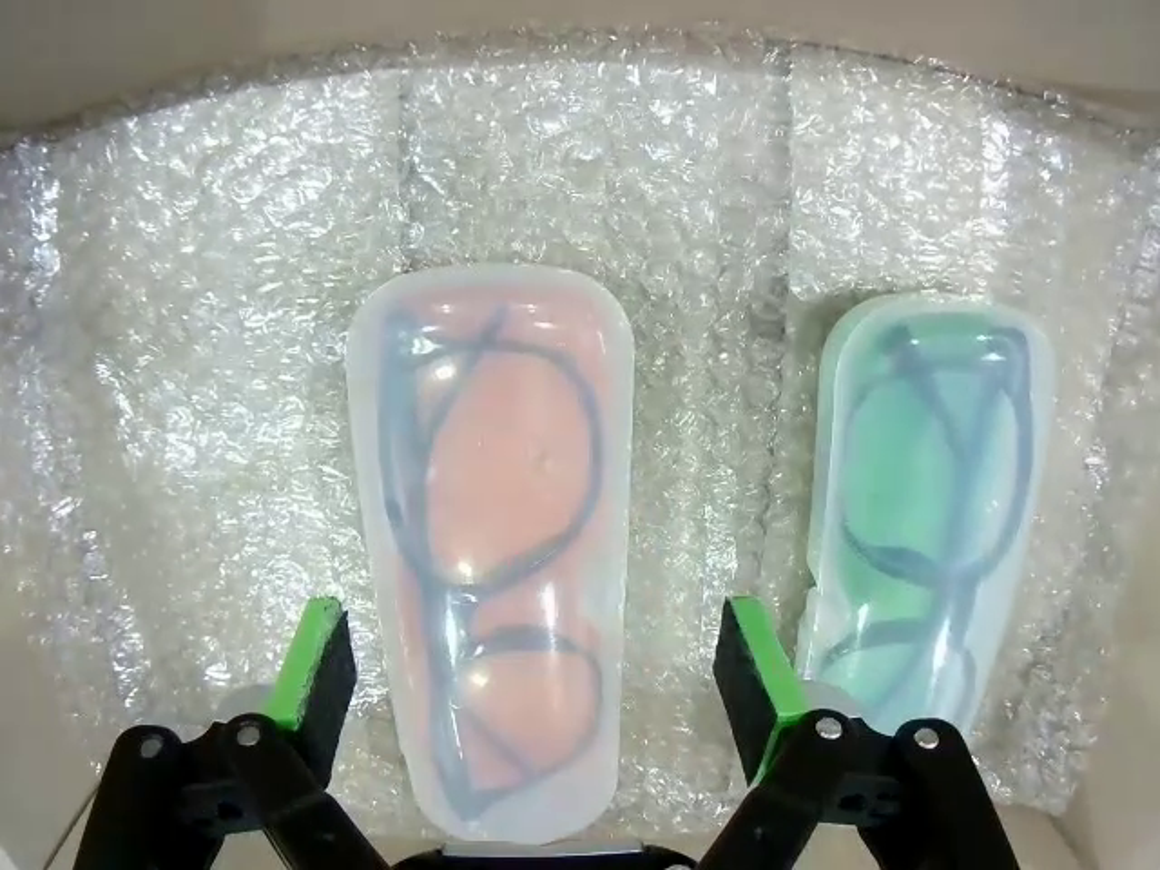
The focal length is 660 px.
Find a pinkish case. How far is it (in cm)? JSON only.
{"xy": [490, 542], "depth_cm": 17.3}
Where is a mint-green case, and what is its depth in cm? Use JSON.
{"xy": [927, 488], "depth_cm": 14.8}
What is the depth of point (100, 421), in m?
0.157
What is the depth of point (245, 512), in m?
0.168
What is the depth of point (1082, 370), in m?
0.155
